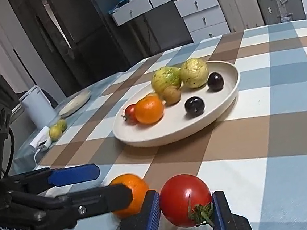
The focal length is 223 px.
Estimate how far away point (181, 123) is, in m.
0.290
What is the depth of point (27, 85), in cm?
285.8
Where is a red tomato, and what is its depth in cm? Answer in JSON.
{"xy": [187, 205], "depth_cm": 11.1}
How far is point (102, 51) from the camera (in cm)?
210.6
